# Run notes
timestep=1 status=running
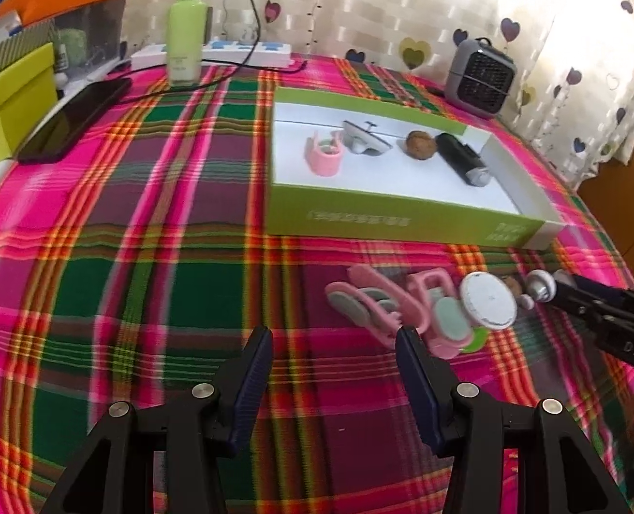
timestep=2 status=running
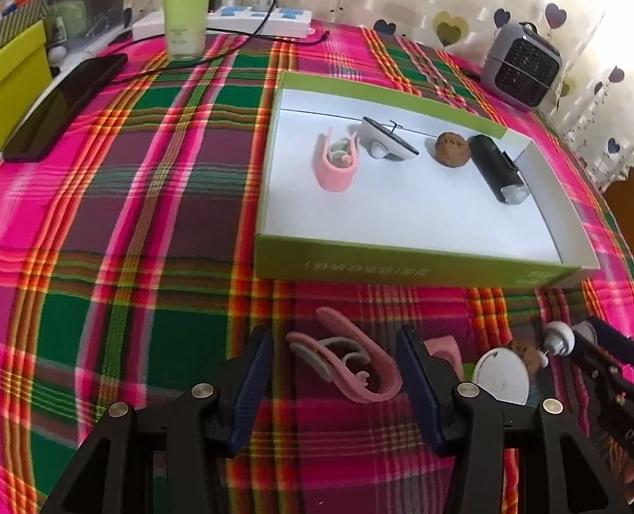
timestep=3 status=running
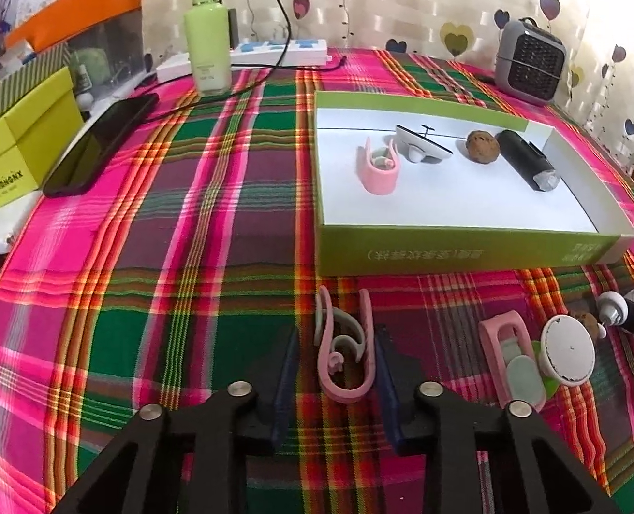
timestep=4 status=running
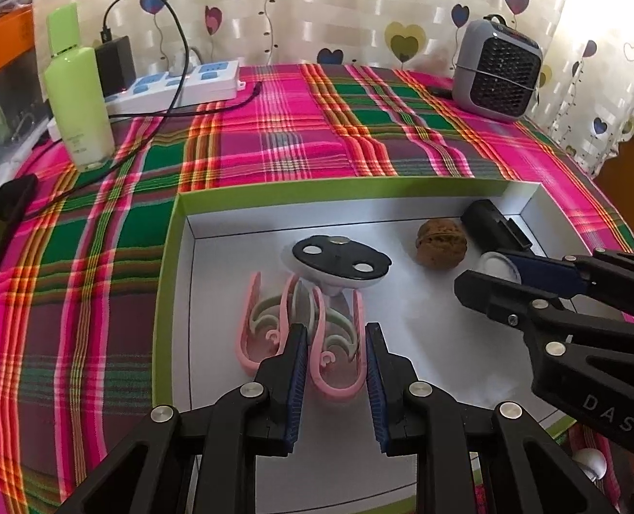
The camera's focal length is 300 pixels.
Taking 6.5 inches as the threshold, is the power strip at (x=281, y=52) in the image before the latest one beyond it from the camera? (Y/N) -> Y
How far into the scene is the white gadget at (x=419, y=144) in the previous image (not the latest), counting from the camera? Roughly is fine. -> 7 inches
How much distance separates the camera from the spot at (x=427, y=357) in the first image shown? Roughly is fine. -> 4 inches
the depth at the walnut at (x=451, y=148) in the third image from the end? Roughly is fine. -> 8 inches
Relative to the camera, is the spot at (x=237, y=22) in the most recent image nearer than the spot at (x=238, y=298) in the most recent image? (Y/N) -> N
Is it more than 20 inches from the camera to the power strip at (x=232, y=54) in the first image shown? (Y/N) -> N
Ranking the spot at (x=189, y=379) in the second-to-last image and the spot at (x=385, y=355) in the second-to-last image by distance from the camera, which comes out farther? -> The spot at (x=189, y=379) in the second-to-last image
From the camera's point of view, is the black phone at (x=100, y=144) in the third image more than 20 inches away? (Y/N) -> N
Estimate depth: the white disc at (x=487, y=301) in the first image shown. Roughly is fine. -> 5 inches
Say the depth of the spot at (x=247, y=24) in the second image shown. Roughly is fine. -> 11 inches
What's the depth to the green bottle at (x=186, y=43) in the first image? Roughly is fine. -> 10 inches
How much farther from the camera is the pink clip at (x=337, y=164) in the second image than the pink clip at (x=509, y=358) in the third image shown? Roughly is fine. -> 3 inches
